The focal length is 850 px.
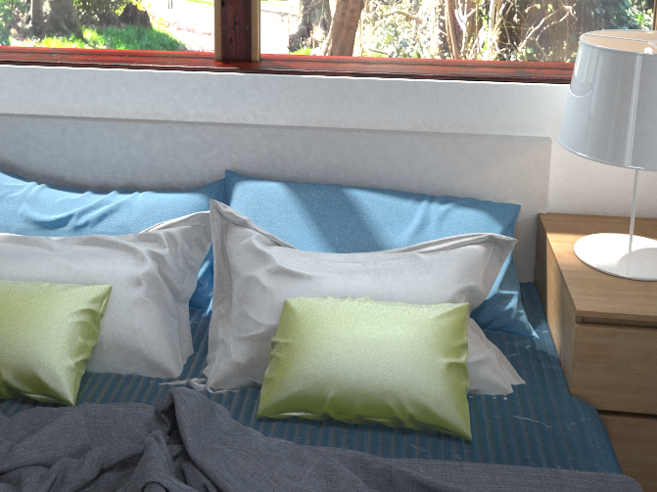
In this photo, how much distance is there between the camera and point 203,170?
8.86 feet

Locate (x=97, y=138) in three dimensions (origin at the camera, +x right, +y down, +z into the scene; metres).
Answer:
(-0.74, -0.33, 2.69)

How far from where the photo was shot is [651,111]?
6.72 ft

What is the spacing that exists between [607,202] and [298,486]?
1.45 metres

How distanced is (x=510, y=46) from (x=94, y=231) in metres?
1.38

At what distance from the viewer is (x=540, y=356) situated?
92.5 inches

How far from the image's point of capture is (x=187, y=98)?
8.69ft

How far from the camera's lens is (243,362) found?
7.06 ft

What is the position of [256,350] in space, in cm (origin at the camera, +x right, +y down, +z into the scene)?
(-18, 24, 215)

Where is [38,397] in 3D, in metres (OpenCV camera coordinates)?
(-0.67, 0.34, 2.06)

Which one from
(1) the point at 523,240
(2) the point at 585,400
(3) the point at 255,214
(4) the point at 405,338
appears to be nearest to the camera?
(4) the point at 405,338

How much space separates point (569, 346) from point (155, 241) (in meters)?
1.08

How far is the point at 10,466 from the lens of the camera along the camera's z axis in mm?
1692

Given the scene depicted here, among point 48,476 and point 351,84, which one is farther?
point 351,84

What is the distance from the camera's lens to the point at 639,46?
2320 mm

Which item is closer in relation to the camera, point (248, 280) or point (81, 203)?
point (248, 280)

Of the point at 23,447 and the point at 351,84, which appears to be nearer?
the point at 23,447

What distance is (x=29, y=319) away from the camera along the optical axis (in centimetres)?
209

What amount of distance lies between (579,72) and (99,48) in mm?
1530

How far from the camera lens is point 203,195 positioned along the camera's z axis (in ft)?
8.53

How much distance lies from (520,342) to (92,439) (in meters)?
1.17

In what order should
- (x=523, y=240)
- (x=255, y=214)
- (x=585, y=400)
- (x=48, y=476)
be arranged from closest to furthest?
(x=48, y=476), (x=585, y=400), (x=255, y=214), (x=523, y=240)

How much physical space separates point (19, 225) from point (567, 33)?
68.7 inches
